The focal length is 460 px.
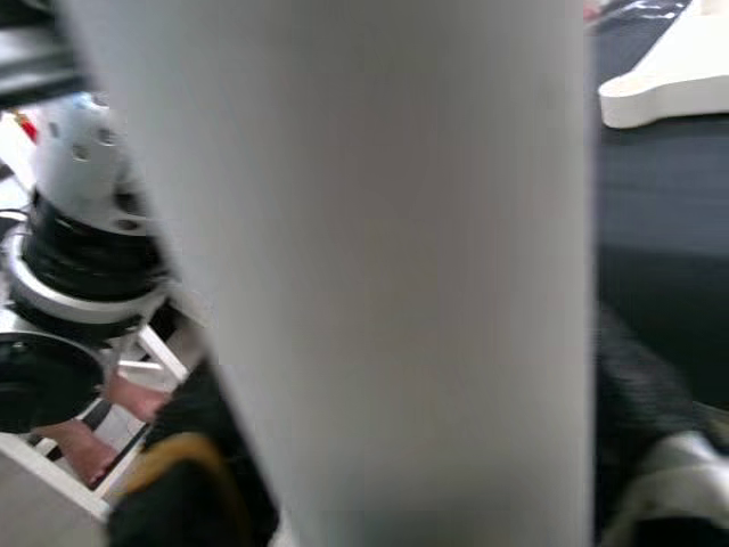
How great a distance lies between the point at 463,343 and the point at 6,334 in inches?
8.60

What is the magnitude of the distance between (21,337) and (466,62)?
227 millimetres

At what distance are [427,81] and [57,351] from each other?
0.225 m

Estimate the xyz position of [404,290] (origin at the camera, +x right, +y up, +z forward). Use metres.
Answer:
(0.004, -0.002, 0.047)

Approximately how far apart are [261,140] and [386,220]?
0.047 feet

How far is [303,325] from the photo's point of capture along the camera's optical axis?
0.051m

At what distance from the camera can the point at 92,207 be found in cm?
16.7

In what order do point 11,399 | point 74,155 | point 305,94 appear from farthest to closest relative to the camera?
point 11,399 > point 74,155 > point 305,94

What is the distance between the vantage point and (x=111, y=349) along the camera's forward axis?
21.9 cm

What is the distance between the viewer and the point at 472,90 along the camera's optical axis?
0.040 m

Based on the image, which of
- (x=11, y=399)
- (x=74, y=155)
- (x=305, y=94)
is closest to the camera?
(x=305, y=94)

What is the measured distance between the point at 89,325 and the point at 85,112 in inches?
4.04

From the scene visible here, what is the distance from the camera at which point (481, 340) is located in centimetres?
5.0

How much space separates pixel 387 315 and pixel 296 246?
0.039 ft

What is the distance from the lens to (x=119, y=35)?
4.4 cm

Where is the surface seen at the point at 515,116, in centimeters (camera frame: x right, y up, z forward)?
(1.4, 1.4, 4.2)

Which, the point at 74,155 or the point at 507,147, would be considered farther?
the point at 74,155

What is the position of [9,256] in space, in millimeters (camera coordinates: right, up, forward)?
(-150, 5, 194)

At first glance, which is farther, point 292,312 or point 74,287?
point 74,287

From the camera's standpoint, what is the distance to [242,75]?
0.138ft

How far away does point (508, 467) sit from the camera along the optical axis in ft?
0.189

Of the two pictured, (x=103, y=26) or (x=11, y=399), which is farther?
(x=11, y=399)

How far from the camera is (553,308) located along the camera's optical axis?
2.00 inches
